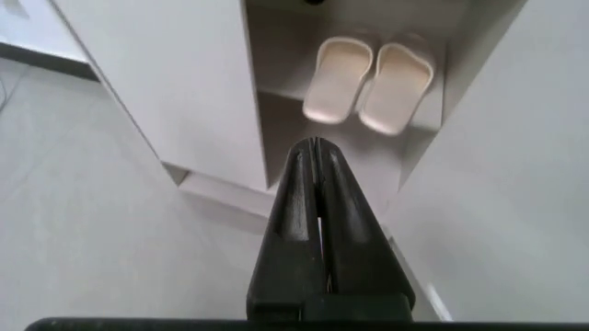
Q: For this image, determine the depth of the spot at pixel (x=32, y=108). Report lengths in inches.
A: 41.7
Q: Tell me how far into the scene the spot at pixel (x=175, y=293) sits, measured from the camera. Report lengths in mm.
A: 713
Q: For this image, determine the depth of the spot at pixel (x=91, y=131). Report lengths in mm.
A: 1007
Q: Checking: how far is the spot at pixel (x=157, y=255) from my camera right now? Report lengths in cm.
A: 76.0
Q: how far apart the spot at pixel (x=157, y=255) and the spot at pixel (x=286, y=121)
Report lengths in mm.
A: 472
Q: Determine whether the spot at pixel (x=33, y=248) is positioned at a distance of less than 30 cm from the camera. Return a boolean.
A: false
